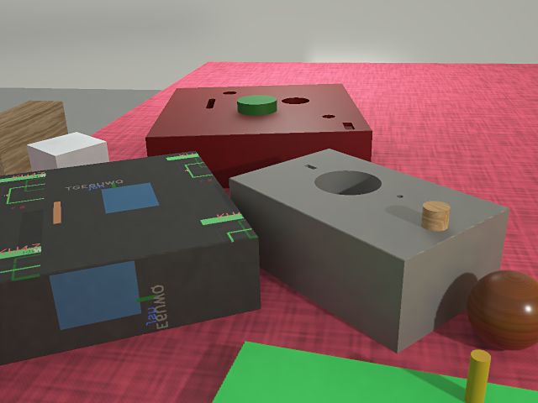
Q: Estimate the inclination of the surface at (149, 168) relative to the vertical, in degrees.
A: 90°
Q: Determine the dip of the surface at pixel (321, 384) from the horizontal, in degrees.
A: 0°
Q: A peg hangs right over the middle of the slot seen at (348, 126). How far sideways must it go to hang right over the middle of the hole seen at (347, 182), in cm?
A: 15.6 centimeters
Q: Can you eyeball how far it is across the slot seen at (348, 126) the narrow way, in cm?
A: 0.9 centimeters
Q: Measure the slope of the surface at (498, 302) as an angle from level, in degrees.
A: 52°
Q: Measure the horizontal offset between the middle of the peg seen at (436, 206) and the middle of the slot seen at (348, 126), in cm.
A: 22.5 centimeters
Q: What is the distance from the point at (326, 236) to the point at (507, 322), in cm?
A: 10.5 centimeters
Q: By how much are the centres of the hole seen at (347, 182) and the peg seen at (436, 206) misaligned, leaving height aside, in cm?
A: 8.0 centimeters
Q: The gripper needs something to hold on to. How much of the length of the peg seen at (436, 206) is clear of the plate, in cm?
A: 1.2 centimeters
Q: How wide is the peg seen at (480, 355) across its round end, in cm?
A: 0.8 centimeters
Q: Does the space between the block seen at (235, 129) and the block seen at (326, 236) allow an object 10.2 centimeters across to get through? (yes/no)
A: no
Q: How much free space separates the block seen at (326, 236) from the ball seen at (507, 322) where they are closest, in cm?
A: 1.0 centimeters
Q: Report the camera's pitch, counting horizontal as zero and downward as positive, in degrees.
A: 24°
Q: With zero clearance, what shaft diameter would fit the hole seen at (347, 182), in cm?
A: 4.5 centimeters
